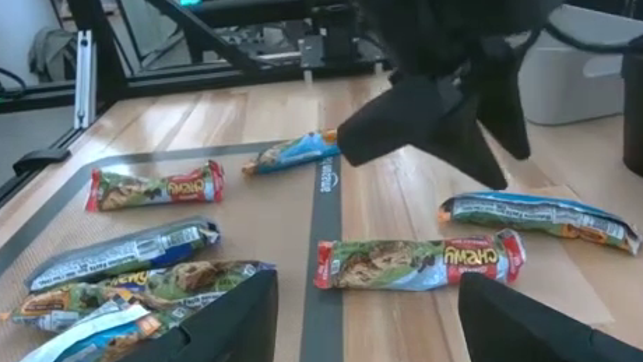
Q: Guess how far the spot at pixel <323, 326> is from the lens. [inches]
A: Roughly 10.8 inches.
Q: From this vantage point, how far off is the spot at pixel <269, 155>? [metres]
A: 0.456 metres from the camera.
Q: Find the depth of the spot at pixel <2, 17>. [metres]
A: Roughly 3.297 metres.
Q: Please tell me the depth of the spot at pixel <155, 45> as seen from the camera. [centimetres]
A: The spot at pixel <155, 45> sits about 353.7 centimetres away.
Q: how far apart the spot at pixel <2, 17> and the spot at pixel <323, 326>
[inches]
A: 156.8 inches or so.
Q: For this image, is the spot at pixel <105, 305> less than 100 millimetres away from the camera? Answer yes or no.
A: No
